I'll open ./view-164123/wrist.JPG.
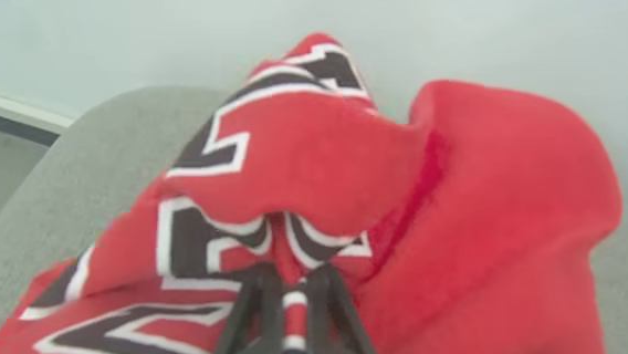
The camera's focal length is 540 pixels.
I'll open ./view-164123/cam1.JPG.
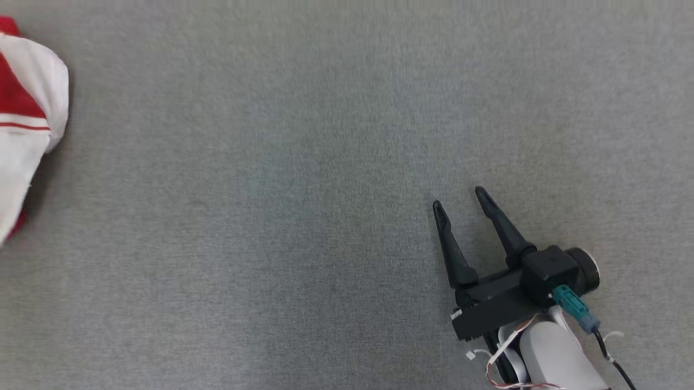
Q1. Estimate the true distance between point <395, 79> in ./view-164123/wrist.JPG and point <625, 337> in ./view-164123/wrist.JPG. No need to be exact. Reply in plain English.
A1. The distance is about 10 in.

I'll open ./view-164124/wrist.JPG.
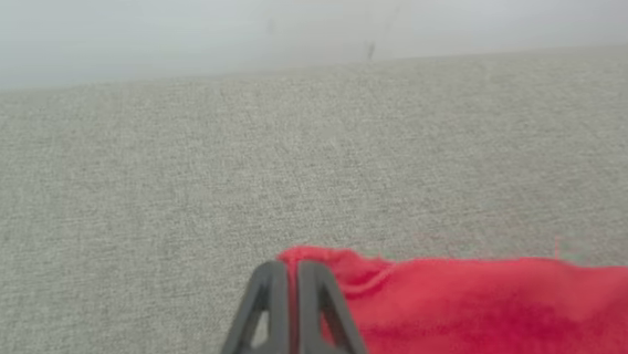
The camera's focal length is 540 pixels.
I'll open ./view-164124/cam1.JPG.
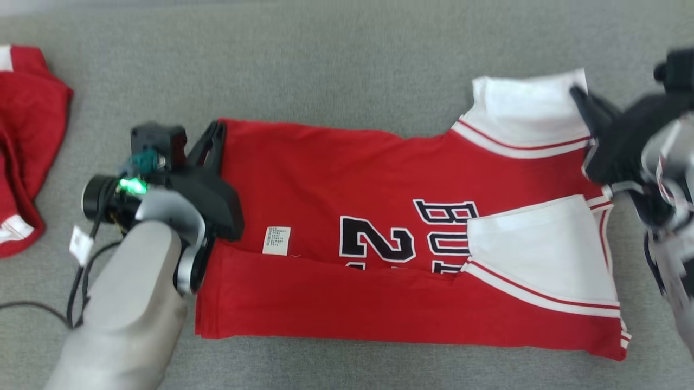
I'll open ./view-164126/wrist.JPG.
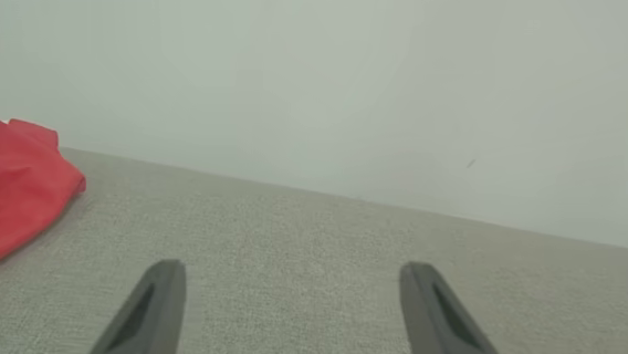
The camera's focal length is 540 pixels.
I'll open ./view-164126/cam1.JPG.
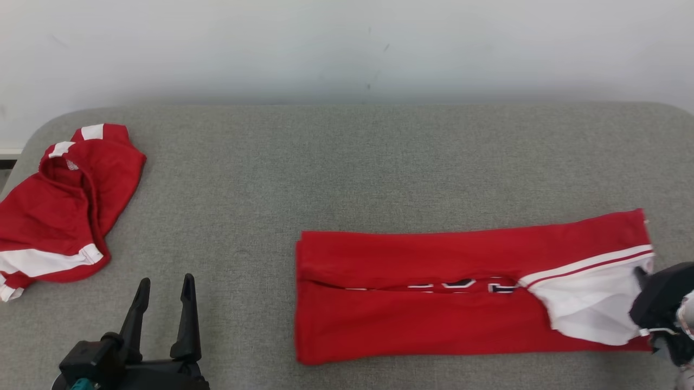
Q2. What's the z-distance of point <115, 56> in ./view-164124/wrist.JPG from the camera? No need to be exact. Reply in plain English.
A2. I'd say 17 in.

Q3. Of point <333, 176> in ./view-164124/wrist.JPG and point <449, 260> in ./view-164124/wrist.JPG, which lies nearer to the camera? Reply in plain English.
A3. Point <449, 260> in ./view-164124/wrist.JPG, I think.

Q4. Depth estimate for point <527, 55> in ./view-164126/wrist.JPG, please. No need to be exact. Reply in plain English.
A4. That's 24 in.

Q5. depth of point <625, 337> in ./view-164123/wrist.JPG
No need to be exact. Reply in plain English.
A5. 11 in from the camera.

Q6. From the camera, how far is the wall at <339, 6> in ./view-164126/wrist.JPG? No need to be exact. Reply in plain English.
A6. It's roughly 23 in from the lens.

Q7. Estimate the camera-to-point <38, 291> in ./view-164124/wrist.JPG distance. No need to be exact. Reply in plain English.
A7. 7 in or so.

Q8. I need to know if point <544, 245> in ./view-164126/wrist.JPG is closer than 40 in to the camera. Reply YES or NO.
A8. YES

